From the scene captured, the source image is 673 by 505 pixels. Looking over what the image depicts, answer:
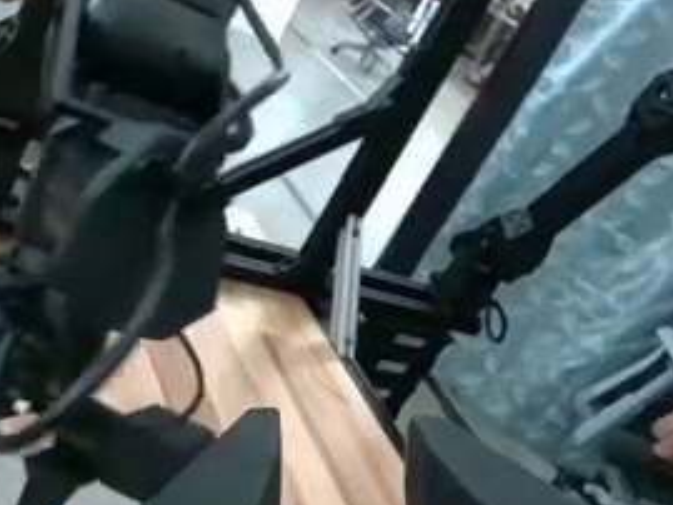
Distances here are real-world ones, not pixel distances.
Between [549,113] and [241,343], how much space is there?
2222 mm

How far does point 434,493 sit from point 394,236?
3.040m

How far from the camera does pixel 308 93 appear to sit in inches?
185.21

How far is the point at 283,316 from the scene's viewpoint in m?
0.880

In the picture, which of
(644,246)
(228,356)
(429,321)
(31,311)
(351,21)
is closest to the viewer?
(31,311)

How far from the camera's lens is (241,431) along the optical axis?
9.3cm

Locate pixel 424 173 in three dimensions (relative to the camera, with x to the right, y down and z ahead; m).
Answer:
(0.334, -0.302, 3.224)

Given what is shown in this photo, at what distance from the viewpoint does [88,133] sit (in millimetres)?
323

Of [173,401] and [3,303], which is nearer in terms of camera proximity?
[3,303]

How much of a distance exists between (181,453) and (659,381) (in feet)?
5.553

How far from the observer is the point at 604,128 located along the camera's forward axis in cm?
263.3

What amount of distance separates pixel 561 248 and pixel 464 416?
26.60 inches

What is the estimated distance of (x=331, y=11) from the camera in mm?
5296

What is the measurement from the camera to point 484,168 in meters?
2.971

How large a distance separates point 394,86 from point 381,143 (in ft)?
0.198

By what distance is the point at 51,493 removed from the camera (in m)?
0.361

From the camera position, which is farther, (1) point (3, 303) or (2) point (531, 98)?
(2) point (531, 98)

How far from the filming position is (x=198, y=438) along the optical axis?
369 mm

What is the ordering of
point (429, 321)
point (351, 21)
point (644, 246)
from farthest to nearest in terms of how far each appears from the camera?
point (351, 21), point (644, 246), point (429, 321)

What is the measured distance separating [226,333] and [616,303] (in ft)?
6.771

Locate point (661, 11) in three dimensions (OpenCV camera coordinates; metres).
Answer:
(0.978, -0.725, 2.566)

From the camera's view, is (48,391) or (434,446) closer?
(434,446)

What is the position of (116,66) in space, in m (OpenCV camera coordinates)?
(-0.094, -0.079, 0.345)
